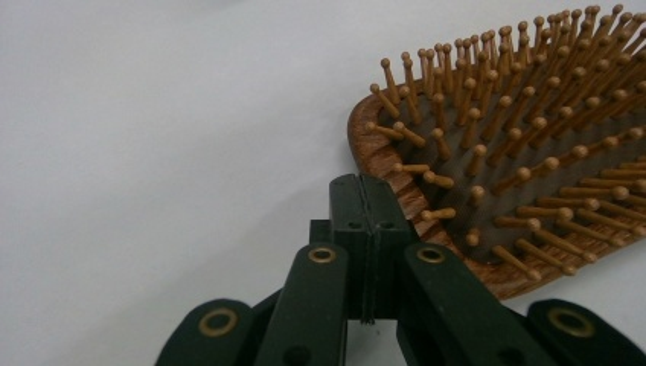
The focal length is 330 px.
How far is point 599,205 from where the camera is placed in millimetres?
91

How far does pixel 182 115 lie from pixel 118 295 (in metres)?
0.073

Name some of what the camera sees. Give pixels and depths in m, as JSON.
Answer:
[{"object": "hairbrush", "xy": [520, 174], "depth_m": 0.085}]

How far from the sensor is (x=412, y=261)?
64 mm

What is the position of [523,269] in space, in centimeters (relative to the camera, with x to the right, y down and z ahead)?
(5.0, 2.2, 8.3)

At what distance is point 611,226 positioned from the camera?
0.087 meters

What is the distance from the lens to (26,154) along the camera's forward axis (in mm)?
126

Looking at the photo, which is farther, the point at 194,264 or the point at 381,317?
the point at 194,264

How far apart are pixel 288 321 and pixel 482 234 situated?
2.50 inches

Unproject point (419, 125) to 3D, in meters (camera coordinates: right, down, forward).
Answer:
(0.031, -0.018, 0.107)

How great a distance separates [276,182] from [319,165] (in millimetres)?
17

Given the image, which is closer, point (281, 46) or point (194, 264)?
point (194, 264)

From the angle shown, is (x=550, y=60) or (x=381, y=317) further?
(x=550, y=60)

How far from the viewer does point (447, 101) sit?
0.354 ft

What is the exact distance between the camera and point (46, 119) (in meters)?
0.135

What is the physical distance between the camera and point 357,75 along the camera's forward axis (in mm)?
152

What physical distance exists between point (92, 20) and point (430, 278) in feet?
0.664

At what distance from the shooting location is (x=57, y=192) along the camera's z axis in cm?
11.8
